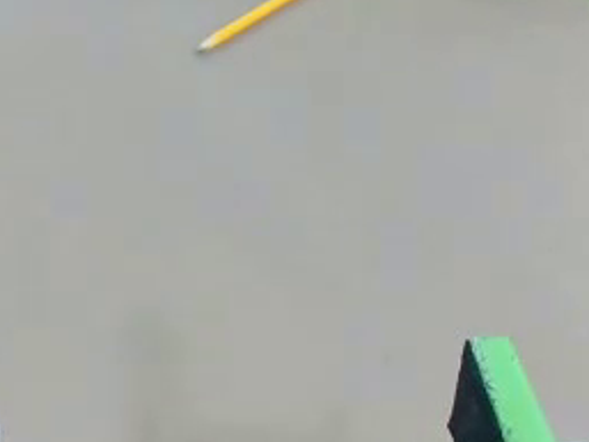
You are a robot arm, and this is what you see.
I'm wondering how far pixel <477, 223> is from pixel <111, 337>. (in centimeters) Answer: 22.8 cm
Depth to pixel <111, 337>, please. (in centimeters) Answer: 46.5 cm
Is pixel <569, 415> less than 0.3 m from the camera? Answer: nope
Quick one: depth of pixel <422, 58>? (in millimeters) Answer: 538 mm
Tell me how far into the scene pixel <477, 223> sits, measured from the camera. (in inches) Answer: 19.7 in
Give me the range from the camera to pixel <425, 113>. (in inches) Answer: 20.6 in
